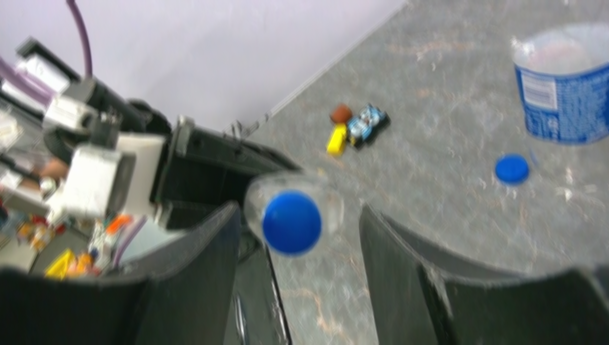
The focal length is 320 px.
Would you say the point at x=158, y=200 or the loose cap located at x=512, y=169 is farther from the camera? the loose cap located at x=512, y=169
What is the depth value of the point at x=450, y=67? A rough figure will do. 48 cm
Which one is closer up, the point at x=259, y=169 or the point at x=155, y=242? the point at x=259, y=169
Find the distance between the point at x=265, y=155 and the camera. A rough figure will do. 27 cm
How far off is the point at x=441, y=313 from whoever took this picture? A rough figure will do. 6 cm
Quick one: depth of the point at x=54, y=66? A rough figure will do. 44 cm
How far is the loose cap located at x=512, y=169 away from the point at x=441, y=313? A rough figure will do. 33 cm
